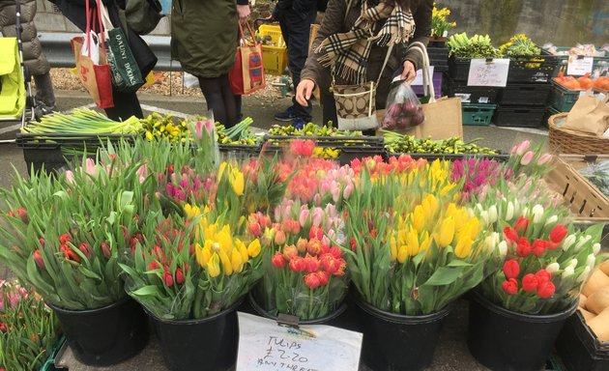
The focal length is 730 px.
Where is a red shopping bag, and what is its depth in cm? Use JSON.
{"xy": [247, 66], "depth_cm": 421.8}
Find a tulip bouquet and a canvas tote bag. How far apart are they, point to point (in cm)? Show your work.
Tulip bouquet: pixel (413, 241), depth: about 204.3 cm
Canvas tote bag: pixel (436, 108), depth: about 343.8 cm
Gap in the image plane: about 60.7 cm
Depth gap = 343.8 - 204.3 = 139.5 cm
Straight-line distance = sqrt(gap in the image plane^2 + depth gap^2) = sqrt(60.7^2 + 139.5^2) = 152.1 cm
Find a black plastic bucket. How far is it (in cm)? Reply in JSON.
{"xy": [104, 331], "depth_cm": 215.2}
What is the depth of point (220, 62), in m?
3.95
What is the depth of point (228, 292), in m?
2.07
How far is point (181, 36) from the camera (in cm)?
387.4
